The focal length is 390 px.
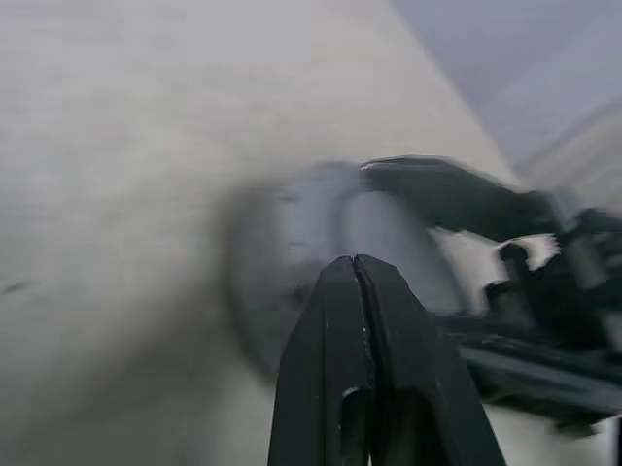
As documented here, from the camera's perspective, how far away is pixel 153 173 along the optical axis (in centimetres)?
12.8

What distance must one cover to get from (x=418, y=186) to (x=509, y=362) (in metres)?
0.075

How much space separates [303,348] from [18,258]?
0.074 meters

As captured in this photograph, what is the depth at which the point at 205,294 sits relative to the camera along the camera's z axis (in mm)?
117

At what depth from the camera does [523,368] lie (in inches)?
3.45

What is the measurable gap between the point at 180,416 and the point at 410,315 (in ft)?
0.210

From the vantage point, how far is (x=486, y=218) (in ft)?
0.533

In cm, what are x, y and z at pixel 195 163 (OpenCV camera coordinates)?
(-4.3, -2.7, 14.3)

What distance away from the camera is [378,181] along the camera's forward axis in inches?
5.54

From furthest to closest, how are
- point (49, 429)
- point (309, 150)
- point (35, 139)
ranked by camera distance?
1. point (309, 150)
2. point (35, 139)
3. point (49, 429)

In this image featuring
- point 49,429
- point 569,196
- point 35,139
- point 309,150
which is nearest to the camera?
point 49,429

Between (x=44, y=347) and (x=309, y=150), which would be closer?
(x=44, y=347)

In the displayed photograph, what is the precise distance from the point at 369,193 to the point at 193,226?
0.198 ft

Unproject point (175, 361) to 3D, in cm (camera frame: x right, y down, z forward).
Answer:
(-3.6, 3.3, 10.1)

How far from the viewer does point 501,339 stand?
3.60 inches

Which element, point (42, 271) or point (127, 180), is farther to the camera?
point (127, 180)

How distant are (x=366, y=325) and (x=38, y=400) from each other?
0.234 feet

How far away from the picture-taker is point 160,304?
10.7 centimetres

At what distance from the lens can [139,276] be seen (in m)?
0.107

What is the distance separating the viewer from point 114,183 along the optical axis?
11.7 centimetres

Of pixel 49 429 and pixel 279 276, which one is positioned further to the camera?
pixel 279 276

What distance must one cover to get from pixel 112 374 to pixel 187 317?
2.4cm

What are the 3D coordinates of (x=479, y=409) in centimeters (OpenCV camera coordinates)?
(2.5, 2.6, 5.8)
